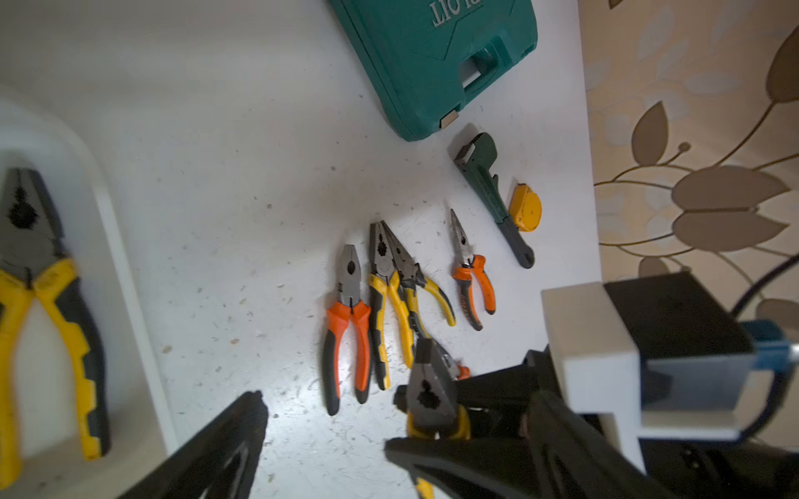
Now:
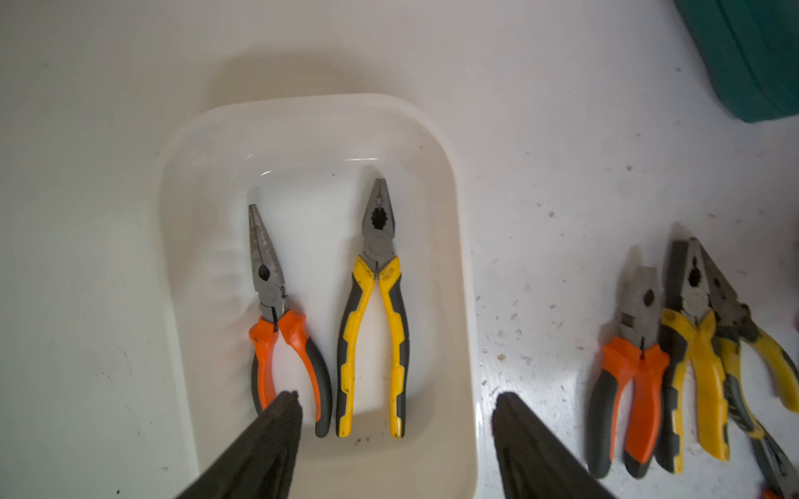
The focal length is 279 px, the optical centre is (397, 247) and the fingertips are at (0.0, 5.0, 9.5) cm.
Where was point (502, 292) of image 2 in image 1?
[227, 281]
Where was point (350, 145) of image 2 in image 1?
out of view
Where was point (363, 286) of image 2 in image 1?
[6, 299]
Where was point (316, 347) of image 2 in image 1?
out of view
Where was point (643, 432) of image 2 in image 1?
[362, 368]
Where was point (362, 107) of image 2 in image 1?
out of view
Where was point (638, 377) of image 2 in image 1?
[355, 328]
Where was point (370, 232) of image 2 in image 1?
[11, 233]
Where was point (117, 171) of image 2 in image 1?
out of view
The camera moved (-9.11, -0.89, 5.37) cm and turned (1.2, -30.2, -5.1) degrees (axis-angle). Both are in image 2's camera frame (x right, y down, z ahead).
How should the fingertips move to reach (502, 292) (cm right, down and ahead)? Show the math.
In image 1: (227, 281)
Lens distortion: small
Without the rotation = (227, 281) rotated by (-1.2, 30.2, 5.1) degrees = (389, 275)
Disparity in x = 389 − 502 = -113 px
Pixels from centre = 389 − 397 = -8 px
Depth = (focal length × move right − pixels from centre × move ahead) / disparity = (279 × (-9.11) − (-8) × 5.37) / (-113) = (-2541.69 − (-42.96)) / (-113) = -2498.73 / (-113) = 22.1 cm
Right of the camera ≈ 8.3 cm
Down from the camera ≈ 3.4 cm
From the fingertips = (right, down, depth) − fingertips = (8.3, 3.4, 22.1) − (0.0, 5.0, 9.5) = (8.3, -1.6, 12.6) cm
Would closing now pinch that exact spot? no
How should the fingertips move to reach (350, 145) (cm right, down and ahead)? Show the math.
In image 1: out of view, so can't triangulate
Depth by eye ≈ 19.6 cm
Right of the camera ≈ -3.3 cm
Down from the camera ≈ -6.7 cm
From the fingertips = (right, down, depth) − fingertips = (-3.3, -6.7, 19.6) − (0.0, 5.0, 9.5) = (-3.3, -11.7, 10.1) cm
Would closing now pinch that exact spot? no
